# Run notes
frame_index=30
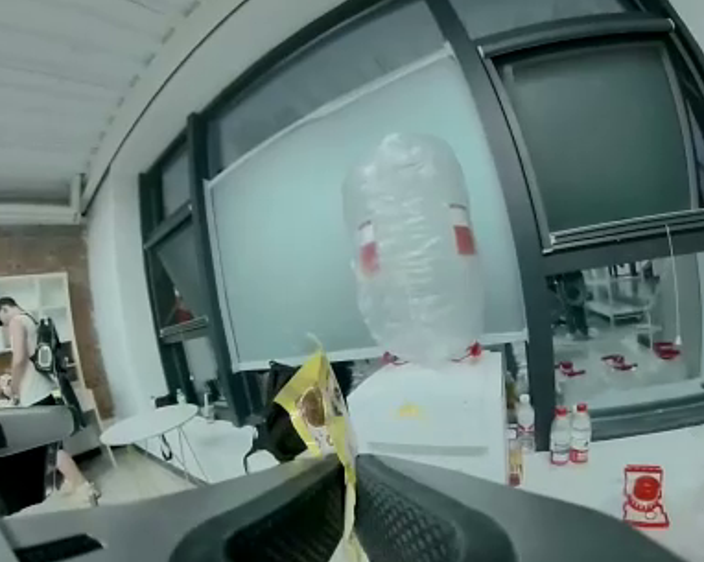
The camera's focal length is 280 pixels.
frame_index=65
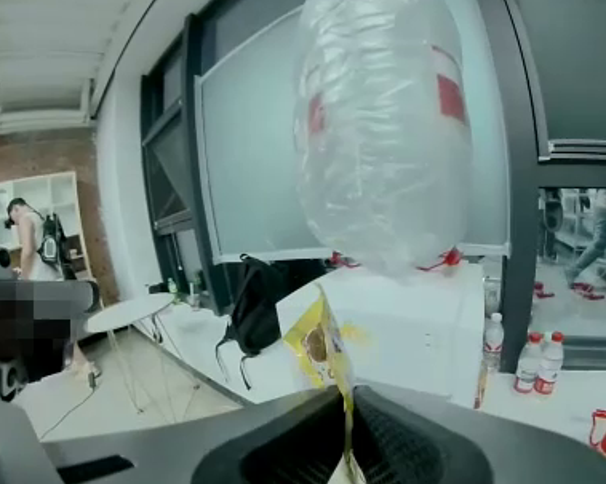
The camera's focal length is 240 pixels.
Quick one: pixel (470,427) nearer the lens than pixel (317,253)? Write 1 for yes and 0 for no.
1
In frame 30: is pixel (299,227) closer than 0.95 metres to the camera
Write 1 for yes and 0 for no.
0
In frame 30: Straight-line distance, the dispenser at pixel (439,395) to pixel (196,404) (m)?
around 2.36 metres
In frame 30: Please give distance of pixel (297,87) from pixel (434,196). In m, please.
around 1.50 metres
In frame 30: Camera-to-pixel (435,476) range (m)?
around 0.08 metres
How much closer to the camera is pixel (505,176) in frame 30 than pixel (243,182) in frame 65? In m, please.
0.52 metres
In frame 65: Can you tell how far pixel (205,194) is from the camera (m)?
around 1.68 metres
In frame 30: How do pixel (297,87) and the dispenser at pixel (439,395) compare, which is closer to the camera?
the dispenser at pixel (439,395)
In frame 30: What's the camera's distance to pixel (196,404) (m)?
around 2.07 metres
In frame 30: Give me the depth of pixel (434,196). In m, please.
around 0.53 metres
